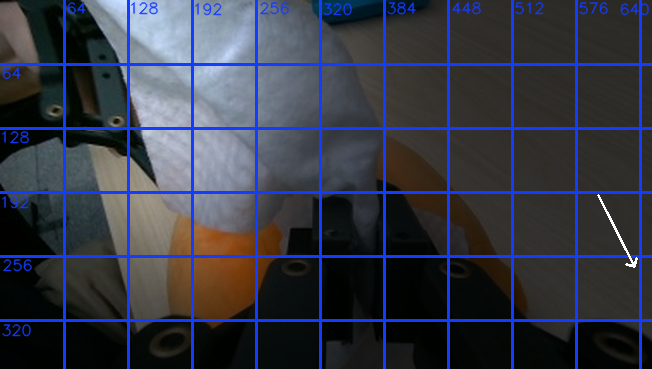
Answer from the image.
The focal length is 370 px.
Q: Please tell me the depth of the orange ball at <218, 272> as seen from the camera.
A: 116 millimeters.
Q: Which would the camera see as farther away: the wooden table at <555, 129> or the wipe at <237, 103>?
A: The wooden table.
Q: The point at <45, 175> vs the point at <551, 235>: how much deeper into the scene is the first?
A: 1148 millimeters.
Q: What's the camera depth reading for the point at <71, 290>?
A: 330 millimeters.
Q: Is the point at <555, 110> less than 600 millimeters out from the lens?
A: Yes.
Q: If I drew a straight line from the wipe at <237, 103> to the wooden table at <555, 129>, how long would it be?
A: 229 millimeters.
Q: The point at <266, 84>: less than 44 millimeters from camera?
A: No.
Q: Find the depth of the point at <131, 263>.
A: 238 millimeters.
